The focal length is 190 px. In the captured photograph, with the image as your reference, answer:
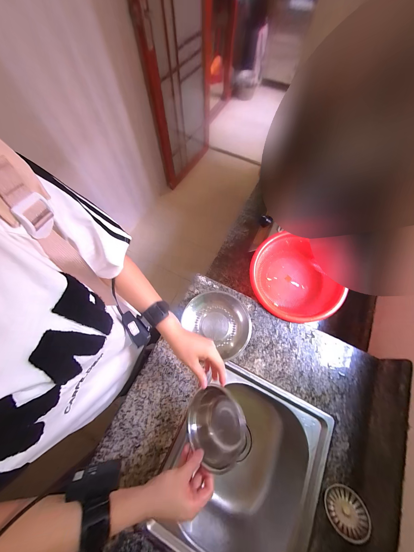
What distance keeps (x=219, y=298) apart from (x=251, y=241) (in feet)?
1.175

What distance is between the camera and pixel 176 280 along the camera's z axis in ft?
4.957

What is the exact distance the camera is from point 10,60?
0.682 m

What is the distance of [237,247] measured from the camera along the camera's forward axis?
831 mm

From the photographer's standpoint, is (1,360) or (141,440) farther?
(141,440)

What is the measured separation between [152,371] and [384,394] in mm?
581

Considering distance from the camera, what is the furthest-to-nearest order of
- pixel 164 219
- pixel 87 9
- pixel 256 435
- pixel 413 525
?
pixel 164 219 > pixel 87 9 > pixel 256 435 > pixel 413 525

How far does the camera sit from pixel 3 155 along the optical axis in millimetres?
155

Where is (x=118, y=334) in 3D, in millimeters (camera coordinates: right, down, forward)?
(-157, 105, 346)

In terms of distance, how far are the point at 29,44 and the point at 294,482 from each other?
160.8cm

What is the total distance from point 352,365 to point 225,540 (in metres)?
0.528

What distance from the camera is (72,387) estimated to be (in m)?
0.265

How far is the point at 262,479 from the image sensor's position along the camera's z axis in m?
0.548

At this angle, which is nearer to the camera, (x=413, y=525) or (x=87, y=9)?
(x=413, y=525)

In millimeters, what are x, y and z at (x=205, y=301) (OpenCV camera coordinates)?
(-5, 74, 574)

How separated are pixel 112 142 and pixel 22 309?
4.028 ft

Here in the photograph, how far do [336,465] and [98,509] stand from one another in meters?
0.496

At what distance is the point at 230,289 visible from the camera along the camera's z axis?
1.977ft

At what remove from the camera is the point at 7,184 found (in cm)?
16.0

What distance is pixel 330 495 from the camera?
1.405ft

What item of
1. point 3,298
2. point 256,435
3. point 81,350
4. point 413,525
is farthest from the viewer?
point 256,435

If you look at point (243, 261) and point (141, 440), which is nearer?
point (141, 440)

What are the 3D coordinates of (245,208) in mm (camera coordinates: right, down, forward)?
(181, -314, 910)
